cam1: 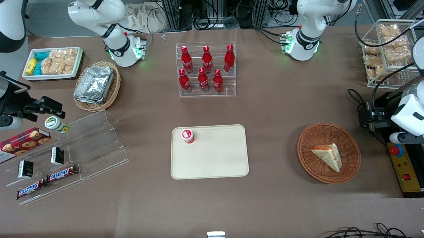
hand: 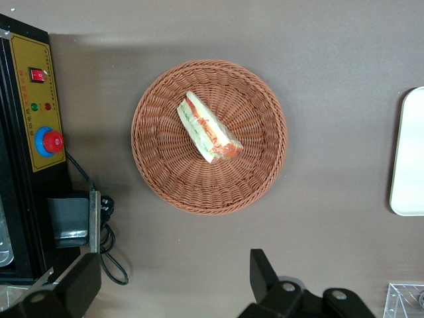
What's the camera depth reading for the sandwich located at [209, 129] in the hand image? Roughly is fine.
42 cm from the camera.

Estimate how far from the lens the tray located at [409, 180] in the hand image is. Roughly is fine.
I'd say 53 cm.

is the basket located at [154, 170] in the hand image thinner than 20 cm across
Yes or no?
no

